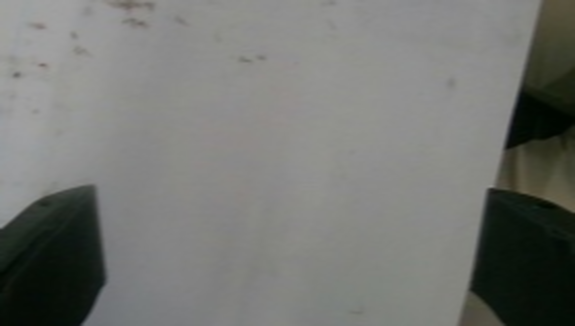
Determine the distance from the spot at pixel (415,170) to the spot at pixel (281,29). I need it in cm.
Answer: 11.5
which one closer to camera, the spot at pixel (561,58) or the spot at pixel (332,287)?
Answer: spot at pixel (332,287)
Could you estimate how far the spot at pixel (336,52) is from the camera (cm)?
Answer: 27.2
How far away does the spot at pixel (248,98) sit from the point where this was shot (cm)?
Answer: 26.7
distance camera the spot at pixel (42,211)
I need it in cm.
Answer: 8.0
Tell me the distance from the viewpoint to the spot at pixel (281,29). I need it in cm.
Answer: 27.0
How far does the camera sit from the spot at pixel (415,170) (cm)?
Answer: 27.5
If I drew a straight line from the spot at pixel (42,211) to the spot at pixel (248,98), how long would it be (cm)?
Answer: 19.5
